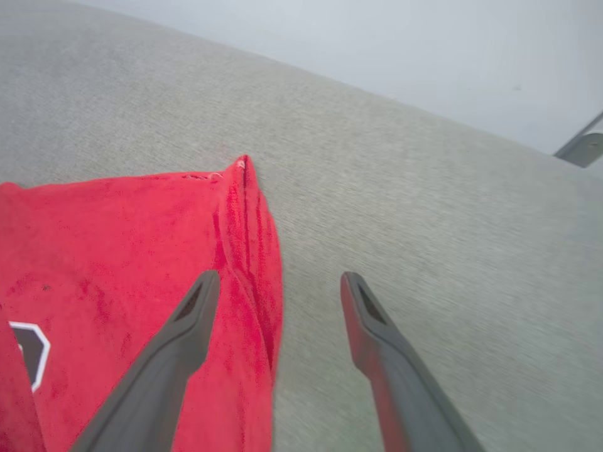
For the log: distance between point (167, 391) and point (369, 263) (cm)? Just the number. 18.9
Is point (167, 391) at less than 2.8 centimeters from the camera? nope
Depth of point (47, 370) from the viewer (cm)? Just the number. 16.7
Work out how far point (362, 346) is from point (47, 370). (Unit: cm) Just the number. 19.2
Work out how far point (260, 91) is from the camera's viewpoint. (Unit: cm) Just the number. 31.2
